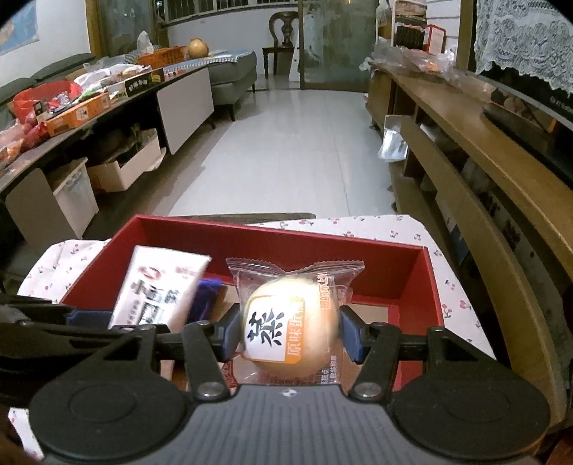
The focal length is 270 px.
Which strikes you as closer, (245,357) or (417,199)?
(245,357)

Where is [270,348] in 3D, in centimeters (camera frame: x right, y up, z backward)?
(-0.9, -4.4, -11.3)

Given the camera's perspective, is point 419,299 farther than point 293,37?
No

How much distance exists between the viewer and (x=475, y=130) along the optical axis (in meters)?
0.317

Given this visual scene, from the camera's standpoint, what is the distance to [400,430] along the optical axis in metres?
0.041

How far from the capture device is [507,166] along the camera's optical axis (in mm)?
230

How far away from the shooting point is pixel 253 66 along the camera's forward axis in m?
1.704

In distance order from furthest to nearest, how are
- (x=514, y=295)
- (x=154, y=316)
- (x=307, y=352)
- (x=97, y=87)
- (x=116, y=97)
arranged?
(x=97, y=87)
(x=116, y=97)
(x=514, y=295)
(x=154, y=316)
(x=307, y=352)

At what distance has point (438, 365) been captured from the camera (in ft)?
0.197

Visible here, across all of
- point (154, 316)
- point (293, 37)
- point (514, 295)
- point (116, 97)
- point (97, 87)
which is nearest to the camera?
point (154, 316)

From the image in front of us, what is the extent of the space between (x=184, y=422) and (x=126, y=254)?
239 millimetres

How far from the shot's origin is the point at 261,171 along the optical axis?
3.293 feet

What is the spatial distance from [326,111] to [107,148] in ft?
4.479

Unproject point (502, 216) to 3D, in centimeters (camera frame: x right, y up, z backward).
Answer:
(29.9, 4.6, -28.5)

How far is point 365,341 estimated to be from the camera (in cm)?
9.2

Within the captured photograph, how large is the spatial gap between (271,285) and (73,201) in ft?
2.138

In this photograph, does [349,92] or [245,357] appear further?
[349,92]

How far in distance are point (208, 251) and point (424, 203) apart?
57.5cm

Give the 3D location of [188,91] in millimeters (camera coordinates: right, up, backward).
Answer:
(-448, 697, -967)

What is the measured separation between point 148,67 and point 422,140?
1098 mm

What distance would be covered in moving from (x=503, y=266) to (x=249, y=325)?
11.35 inches

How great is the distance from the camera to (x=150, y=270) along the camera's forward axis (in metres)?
0.199

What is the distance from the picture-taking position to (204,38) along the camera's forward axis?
2.572 m
